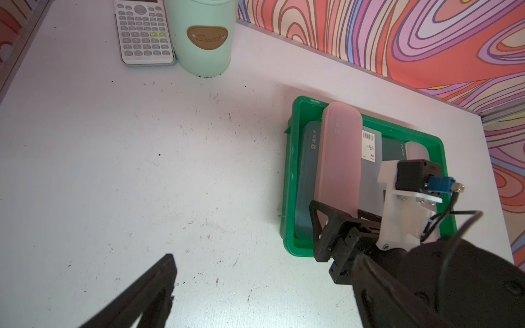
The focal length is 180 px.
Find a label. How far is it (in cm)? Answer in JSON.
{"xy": [369, 137], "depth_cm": 36.1}
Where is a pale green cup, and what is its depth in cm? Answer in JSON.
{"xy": [201, 21], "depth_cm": 24.4}
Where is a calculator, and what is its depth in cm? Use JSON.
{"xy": [146, 48], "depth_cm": 31.1}
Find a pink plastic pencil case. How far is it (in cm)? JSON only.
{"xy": [338, 179], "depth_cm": 28.9}
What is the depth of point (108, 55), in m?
0.305
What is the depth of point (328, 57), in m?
0.472
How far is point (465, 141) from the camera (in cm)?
54.7
